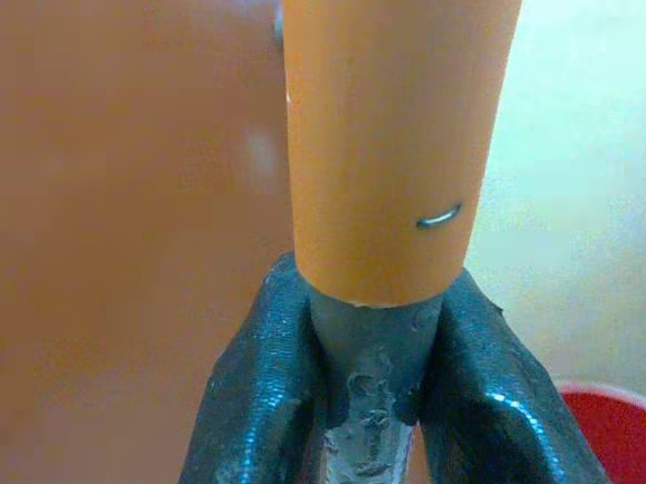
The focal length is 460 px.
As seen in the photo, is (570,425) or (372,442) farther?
(372,442)

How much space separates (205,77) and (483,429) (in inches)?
16.98

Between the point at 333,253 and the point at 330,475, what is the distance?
60 millimetres

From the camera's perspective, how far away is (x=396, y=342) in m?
0.064

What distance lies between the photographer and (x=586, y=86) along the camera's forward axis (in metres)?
0.528

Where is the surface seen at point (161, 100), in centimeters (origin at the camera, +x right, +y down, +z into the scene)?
(-15.2, -13.3, 43.0)

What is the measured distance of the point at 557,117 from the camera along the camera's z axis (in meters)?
0.538

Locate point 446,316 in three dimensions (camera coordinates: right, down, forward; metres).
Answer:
(0.019, 0.012, 0.071)

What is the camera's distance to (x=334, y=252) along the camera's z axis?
0.058 metres

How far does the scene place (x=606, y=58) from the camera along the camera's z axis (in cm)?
51.8

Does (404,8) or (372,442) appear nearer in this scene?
(404,8)

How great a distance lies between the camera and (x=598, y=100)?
0.539m

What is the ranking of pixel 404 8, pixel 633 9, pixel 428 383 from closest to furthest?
1. pixel 404 8
2. pixel 428 383
3. pixel 633 9

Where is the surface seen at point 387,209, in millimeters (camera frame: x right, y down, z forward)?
(8, -4, 54)

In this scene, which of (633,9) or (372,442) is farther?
(633,9)

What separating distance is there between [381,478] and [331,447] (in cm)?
1.4

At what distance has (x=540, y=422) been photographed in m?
0.057

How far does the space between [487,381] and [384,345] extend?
14 mm

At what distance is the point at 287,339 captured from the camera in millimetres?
66

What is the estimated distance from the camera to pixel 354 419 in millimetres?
78

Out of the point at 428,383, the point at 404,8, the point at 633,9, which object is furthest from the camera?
the point at 633,9
